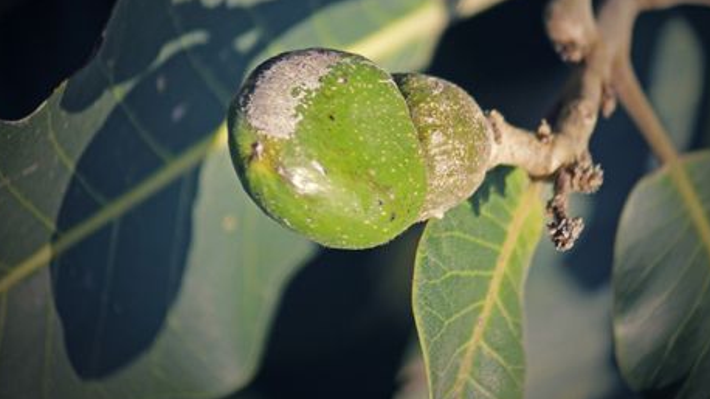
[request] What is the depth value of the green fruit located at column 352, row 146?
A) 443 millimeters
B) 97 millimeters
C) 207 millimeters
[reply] C
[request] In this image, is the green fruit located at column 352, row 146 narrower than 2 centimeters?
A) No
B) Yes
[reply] A
